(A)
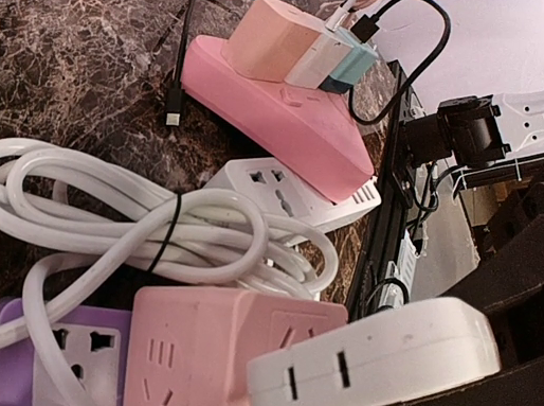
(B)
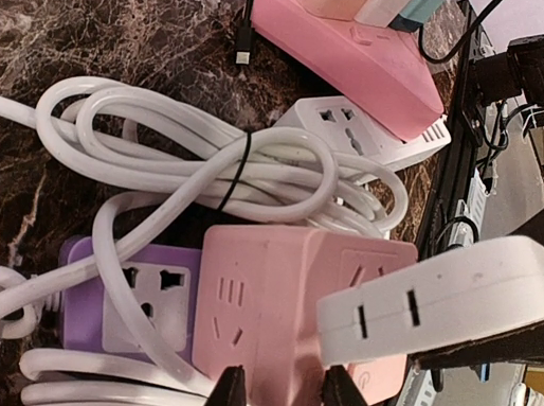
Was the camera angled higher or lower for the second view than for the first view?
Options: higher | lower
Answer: lower
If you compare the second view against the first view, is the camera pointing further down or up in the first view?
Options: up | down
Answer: up
